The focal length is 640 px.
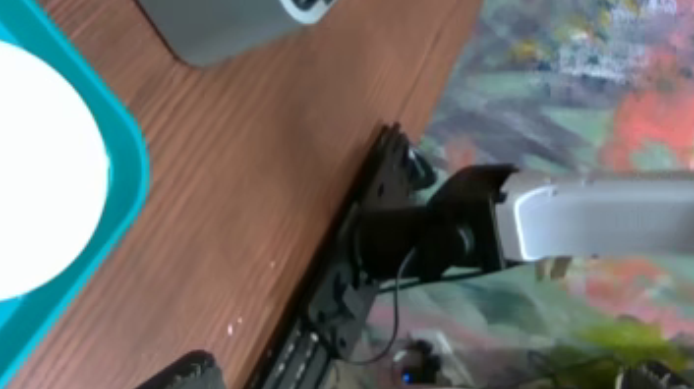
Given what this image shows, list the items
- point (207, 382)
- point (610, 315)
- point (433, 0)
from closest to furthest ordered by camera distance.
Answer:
point (207, 382), point (433, 0), point (610, 315)

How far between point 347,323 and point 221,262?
125 millimetres

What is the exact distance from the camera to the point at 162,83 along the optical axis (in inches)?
17.82

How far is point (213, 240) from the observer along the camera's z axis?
47.6 centimetres

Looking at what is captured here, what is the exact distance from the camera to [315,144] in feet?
1.908

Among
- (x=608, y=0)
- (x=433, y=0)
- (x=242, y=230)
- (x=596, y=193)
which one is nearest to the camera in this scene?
(x=596, y=193)

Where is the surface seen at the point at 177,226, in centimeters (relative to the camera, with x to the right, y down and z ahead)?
(-11.2, 2.1, 45.2)

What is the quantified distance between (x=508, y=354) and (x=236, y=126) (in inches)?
46.09

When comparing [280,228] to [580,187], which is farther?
[280,228]

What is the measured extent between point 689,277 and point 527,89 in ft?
1.619

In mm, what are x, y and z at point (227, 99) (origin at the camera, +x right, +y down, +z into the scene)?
(-90, -73, 500)

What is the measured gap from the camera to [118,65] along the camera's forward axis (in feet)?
1.401

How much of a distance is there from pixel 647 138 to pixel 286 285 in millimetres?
731

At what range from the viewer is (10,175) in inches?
13.92

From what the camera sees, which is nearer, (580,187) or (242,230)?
(580,187)

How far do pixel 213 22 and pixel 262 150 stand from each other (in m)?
0.124

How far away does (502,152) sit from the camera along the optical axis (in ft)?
3.772

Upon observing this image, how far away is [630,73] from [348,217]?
617 millimetres

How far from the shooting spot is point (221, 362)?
470mm

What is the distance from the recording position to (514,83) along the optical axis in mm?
1055

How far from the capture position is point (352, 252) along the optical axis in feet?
1.802

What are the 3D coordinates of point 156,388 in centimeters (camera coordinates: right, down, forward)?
(-2.3, 2.4, 8.4)

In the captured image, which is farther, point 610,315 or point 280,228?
point 610,315
